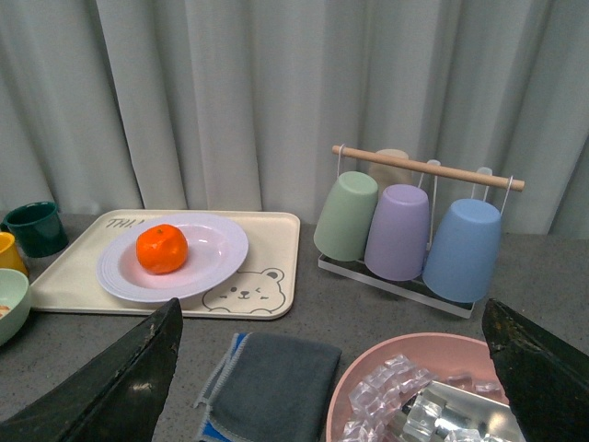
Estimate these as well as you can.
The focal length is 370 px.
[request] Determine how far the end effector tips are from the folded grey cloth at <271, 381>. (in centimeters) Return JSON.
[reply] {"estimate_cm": 31.8}
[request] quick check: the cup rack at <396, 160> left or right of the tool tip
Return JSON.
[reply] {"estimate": "right"}
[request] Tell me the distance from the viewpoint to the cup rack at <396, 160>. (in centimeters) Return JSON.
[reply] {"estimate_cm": 50.5}
